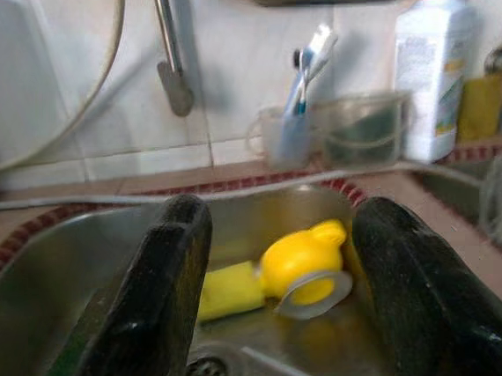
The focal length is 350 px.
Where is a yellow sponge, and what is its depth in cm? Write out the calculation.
Pixel: (231, 291)
Edge pixels: (221, 270), (232, 313)
Apparent size = sqrt((232 - 221)**2 + (313 - 270)**2) = 44 px
Real size ~ 6.4 cm
Distance from the camera = focal length * real size / apparent size = 350 * 6.4 / 44 = 50.9 cm
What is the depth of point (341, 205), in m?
0.449
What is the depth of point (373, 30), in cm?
49.7
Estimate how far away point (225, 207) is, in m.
0.477
